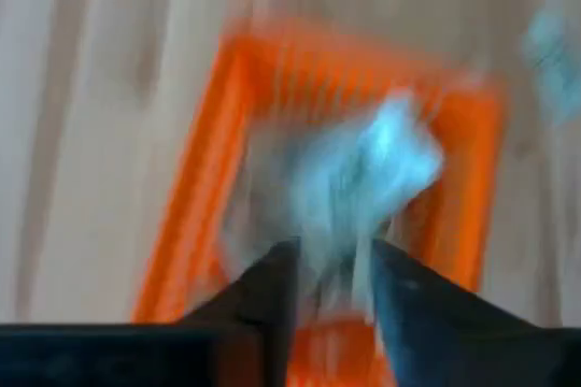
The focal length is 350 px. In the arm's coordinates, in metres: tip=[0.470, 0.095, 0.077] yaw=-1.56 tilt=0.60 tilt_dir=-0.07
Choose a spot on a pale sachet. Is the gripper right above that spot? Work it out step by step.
Pale sachet: at (331, 268)
Where the gripper would land: (323, 266)
Gap right in the image ≈ 0.004 m
Gap up in the image ≈ 0.000 m
Image right, in the arm's axes = (cos(yaw), sin(yaw)) = (cos(-1.56), sin(-1.56)) = (0.011, -1.000)
Image up, in the arm's axes = (-sin(yaw), cos(yaw)) = (1.000, 0.011)
Move = gap right × image right + gap up × image up = 0.004 × (0.011, -1.000) + 0.000 × (1.000, 0.011) = (0.000, -0.004) m
Target = tip + move = (0.470, 0.095) + (0.000, -0.004) = (0.470, 0.091) m
Distance to move = √(0.000² + (-0.004)²) = 0.004 m
Lined up (within 0.02 m)? 0.004 < 0.02, so yes
